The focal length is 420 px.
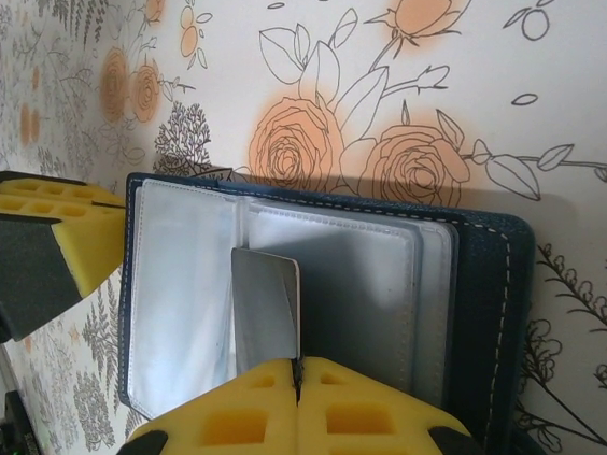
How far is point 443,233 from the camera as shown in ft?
0.274

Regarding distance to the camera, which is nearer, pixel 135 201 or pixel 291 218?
pixel 291 218

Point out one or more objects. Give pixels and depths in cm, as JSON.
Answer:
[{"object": "card holder", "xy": [483, 297], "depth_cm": 8.0}, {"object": "pale grey credit card", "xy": [267, 307], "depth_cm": 11.5}]

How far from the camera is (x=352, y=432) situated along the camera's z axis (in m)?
0.073

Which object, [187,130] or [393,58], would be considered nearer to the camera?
[393,58]

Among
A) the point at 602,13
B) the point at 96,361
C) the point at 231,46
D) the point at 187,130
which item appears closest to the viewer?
the point at 602,13

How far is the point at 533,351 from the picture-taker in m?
0.080

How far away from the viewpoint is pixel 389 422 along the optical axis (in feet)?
0.225

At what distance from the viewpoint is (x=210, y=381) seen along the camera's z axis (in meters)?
0.145

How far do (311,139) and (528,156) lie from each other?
0.189ft

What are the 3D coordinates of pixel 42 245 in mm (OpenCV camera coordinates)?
(-102, 7, 161)

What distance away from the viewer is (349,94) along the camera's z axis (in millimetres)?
109

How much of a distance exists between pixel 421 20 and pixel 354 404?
0.081m

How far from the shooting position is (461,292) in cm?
8.2

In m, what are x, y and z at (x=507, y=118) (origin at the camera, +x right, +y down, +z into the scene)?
(0.039, -0.021, 0.082)

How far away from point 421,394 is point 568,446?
0.087ft

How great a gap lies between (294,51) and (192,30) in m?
0.062

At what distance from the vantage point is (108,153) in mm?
228
